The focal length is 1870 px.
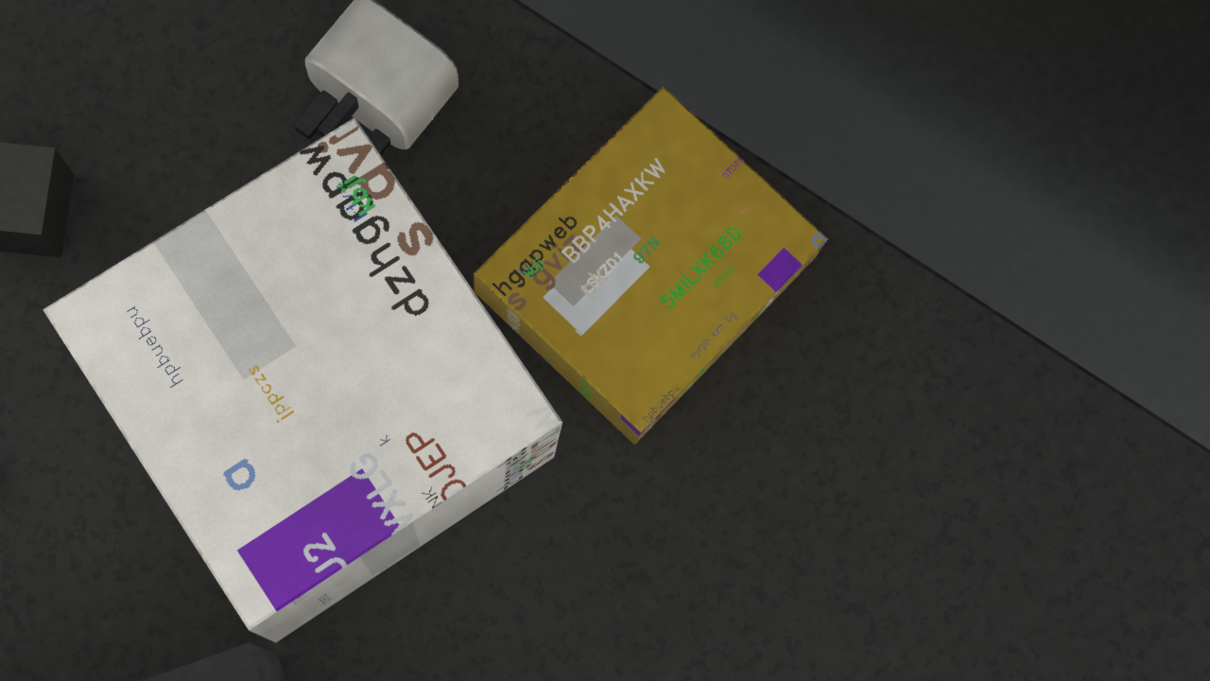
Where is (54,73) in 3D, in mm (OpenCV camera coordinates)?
(-184, -89, 626)

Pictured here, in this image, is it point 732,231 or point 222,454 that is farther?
point 732,231

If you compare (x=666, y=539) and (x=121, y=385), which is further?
(x=666, y=539)

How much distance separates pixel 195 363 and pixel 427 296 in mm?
69

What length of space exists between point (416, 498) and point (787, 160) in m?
0.265

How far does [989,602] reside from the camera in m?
0.609

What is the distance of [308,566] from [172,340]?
0.076 meters

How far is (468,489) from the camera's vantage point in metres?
0.545

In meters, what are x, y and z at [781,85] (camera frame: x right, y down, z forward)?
(0.064, -0.092, 0.674)

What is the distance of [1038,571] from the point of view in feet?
2.009

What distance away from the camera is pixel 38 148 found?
59.1cm

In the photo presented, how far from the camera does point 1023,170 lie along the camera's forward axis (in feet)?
2.024

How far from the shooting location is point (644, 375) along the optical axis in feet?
1.936

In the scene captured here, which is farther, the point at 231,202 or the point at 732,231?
the point at 732,231

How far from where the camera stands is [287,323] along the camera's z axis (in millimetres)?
541

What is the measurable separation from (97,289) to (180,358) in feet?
0.103

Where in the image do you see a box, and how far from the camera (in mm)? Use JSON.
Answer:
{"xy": [308, 381], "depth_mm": 538}

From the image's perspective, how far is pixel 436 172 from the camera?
0.627m
